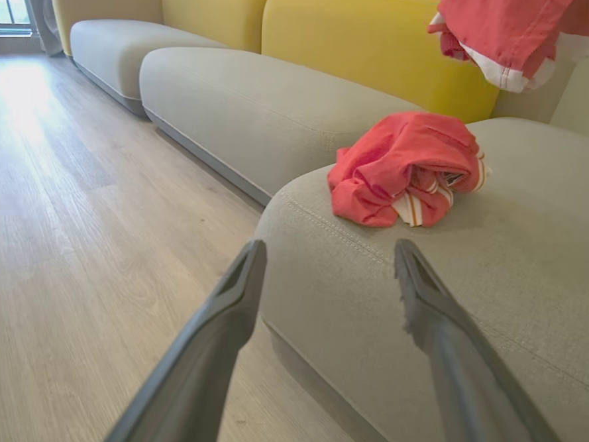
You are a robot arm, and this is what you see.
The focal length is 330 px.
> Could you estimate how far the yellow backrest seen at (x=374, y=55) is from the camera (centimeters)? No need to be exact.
117
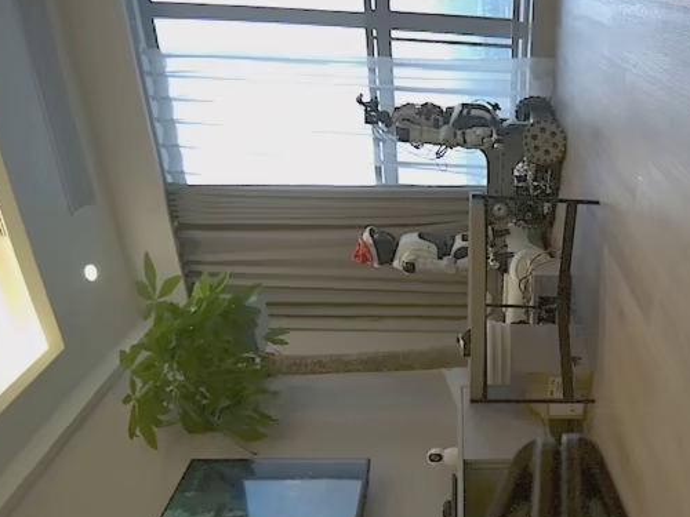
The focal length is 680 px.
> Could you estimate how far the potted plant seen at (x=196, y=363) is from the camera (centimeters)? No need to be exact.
368
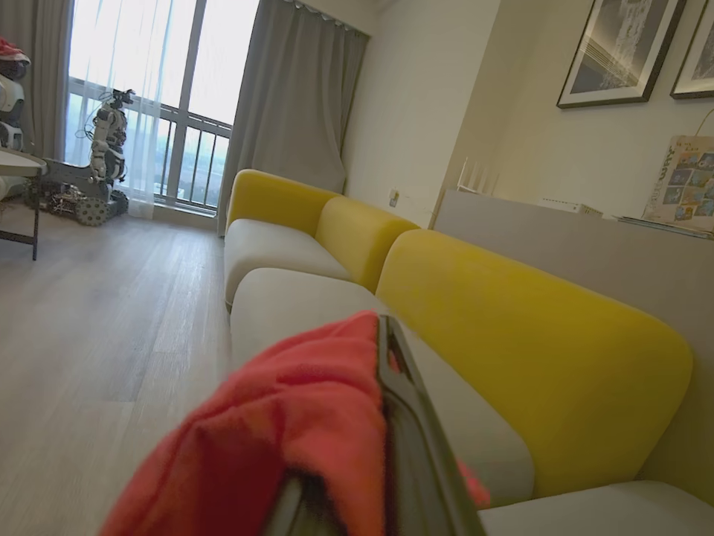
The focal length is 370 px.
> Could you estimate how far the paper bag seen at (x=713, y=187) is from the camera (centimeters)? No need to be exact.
95
